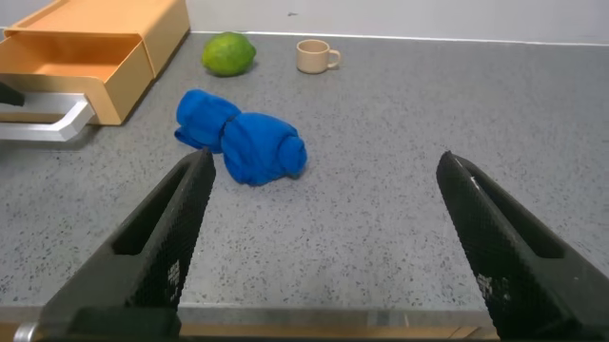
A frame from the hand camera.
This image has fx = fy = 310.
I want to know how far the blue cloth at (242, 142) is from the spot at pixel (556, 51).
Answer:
67.3 cm
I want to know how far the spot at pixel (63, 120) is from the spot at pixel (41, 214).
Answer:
11.0 cm
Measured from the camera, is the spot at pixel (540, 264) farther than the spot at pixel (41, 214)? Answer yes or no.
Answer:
no
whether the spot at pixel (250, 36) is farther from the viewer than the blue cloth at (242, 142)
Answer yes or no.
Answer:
yes
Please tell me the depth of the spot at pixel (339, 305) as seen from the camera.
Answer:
25.0 cm
